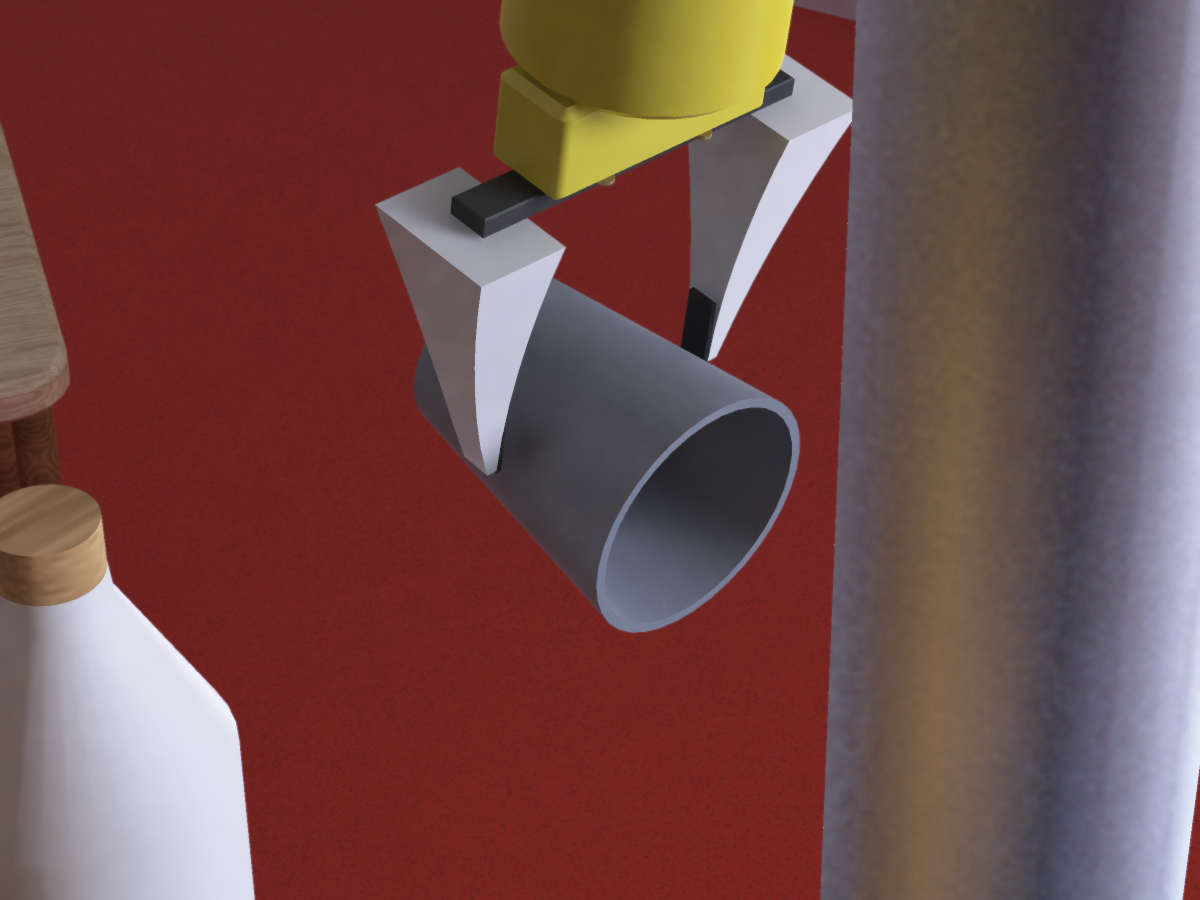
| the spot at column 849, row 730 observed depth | 0.57 m |
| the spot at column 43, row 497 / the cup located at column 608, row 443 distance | 0.15 m |
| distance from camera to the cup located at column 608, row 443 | 0.85 m |
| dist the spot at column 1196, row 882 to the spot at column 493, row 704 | 0.56 m |
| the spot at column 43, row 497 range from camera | 0.84 m |
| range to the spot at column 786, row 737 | 2.54 m |
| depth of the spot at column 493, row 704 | 2.57 m |
